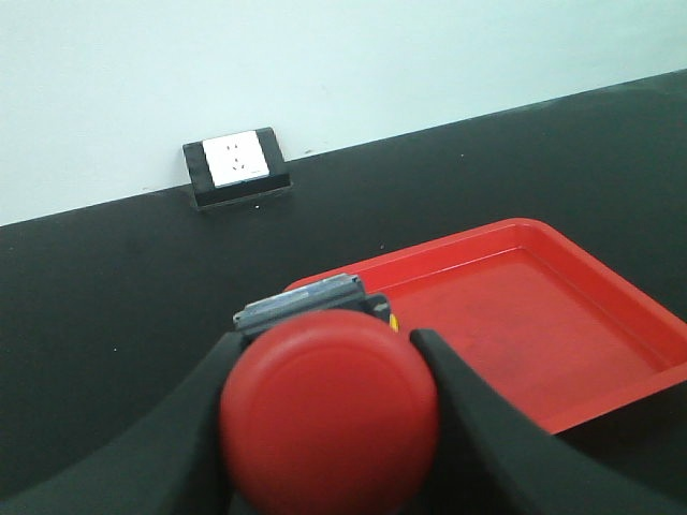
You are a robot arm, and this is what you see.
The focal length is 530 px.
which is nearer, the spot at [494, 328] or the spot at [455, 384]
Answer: the spot at [455, 384]
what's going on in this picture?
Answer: a dark gripper with a round red object in front of it is over a black surface, with a shallow red tray to the right and a white power outlet in a black housing near a pale wall.
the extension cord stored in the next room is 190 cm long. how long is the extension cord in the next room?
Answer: it's 190 cm long.
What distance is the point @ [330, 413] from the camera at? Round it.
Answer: 9 centimeters
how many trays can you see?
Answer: there's one tray.
